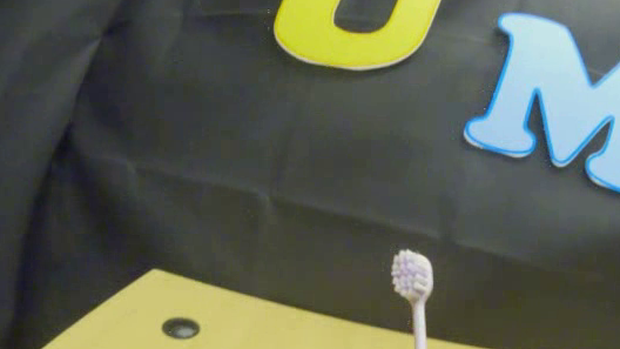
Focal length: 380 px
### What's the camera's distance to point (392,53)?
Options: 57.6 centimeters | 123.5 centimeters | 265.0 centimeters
57.6 centimeters

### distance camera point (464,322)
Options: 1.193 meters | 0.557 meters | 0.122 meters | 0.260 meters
0.557 meters

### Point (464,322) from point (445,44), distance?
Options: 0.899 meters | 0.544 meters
0.544 meters

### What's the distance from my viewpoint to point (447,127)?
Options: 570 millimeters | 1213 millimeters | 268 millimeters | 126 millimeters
570 millimeters

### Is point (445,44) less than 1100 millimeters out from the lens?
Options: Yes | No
Yes

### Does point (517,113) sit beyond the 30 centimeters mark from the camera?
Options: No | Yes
Yes

